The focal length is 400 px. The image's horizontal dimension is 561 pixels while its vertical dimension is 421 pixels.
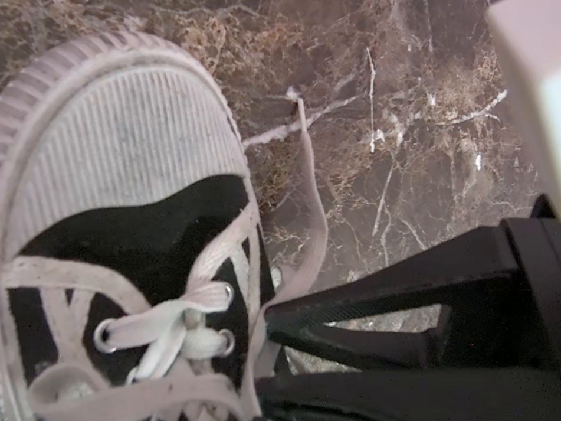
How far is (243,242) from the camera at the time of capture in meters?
0.133

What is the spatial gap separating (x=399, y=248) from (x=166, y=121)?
19.1 centimetres

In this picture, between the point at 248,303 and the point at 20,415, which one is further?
the point at 248,303

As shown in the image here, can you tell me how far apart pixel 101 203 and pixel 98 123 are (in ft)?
0.067

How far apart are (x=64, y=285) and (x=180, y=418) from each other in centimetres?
5.0

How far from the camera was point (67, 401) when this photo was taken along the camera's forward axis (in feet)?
0.323

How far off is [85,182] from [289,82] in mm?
122

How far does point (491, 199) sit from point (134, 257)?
0.314 meters

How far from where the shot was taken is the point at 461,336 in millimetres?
134

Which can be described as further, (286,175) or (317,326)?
(286,175)

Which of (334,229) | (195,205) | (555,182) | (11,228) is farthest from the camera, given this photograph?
(334,229)

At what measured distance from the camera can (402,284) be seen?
0.127 metres

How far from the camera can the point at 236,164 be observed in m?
0.134

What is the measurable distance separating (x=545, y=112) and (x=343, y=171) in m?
0.162

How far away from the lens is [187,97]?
11.9 centimetres

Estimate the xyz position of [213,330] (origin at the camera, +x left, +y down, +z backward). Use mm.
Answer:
(22, 36, -127)

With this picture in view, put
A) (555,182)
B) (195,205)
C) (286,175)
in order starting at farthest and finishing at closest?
(286,175) → (195,205) → (555,182)

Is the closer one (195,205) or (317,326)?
(195,205)

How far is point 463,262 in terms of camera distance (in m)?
0.124

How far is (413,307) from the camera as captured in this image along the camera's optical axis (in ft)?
0.418

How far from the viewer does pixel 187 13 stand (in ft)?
0.527

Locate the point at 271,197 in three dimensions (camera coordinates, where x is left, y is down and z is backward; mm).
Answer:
(6, -6, -194)

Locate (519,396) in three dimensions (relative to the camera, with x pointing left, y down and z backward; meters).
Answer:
(-0.053, 0.039, -0.094)
